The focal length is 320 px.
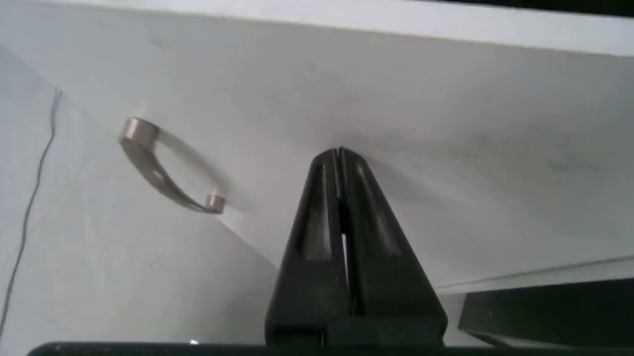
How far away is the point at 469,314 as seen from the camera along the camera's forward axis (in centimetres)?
81.8

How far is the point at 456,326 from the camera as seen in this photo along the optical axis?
2.823ft

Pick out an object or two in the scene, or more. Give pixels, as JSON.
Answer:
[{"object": "handle", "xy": [160, 181]}]

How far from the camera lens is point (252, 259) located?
35.40 inches

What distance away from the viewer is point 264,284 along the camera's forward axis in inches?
34.65
